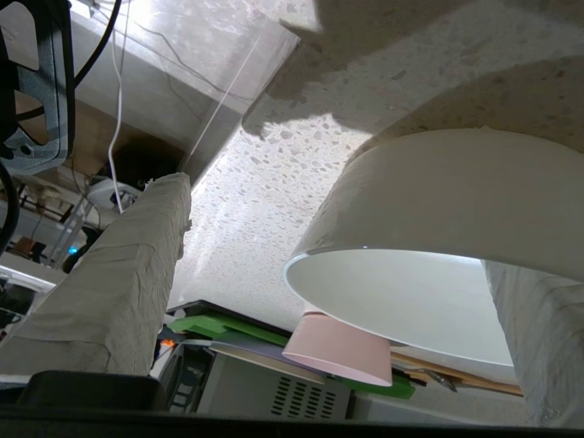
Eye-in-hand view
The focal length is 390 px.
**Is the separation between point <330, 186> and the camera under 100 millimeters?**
no

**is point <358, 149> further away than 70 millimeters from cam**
yes

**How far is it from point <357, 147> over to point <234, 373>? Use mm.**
roughly 844 millimeters

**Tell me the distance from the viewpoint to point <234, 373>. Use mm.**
roughly 885 millimeters

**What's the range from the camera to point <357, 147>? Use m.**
roughly 0.146 meters

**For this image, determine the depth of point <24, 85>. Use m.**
roughly 0.226 meters

